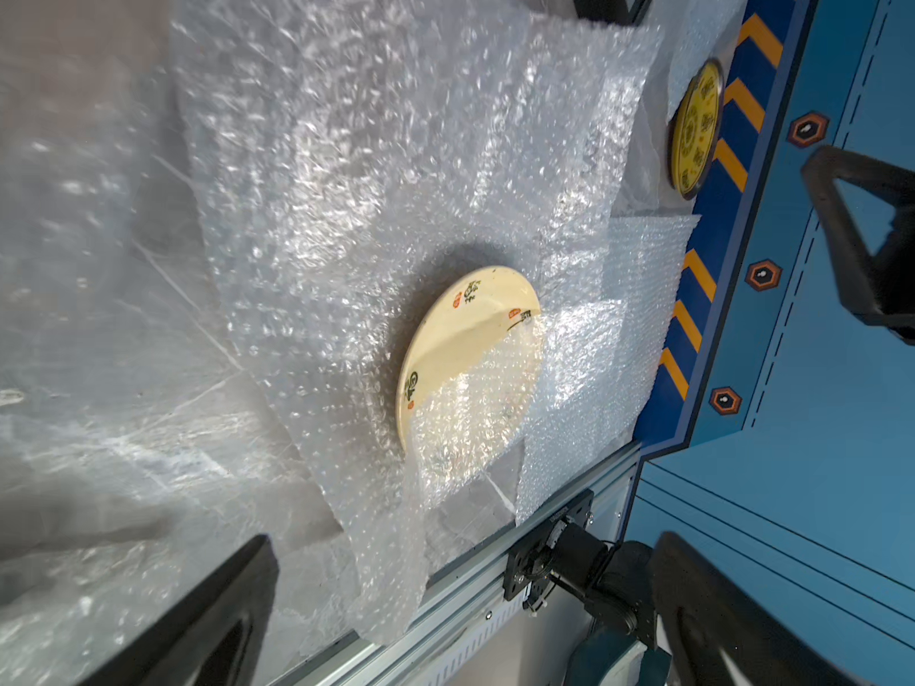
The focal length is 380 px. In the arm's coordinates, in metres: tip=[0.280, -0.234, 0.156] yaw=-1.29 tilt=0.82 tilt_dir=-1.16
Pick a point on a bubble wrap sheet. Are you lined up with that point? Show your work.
Bubble wrap sheet: pixel (408, 136)
Going straight down, the gripper lands at: (258, 375)
Gap right in the picture: about 0.093 m
Gap up in the picture: about 0.100 m
Picture right, in the arm's axes = (cos(yaw), sin(yaw)) = (cos(-1.29), sin(-1.29)) = (0.277, -0.961)
Picture up, in the arm's axes = (-sin(yaw), cos(yaw)) = (0.961, 0.277)
Move = gap right * picture right + gap up * picture up = 0.093 * (0.277, -0.961) + 0.100 * (0.961, 0.277) = (0.122, -0.062) m
Target = tip + move = (0.280, -0.234) + (0.122, -0.062) = (0.402, -0.296) m
Distance to move = sqrt(0.122^2 + (-0.062)^2) = 0.137 m
Lined up (within 0.02 m)? 0.137 >= 0.02, so no
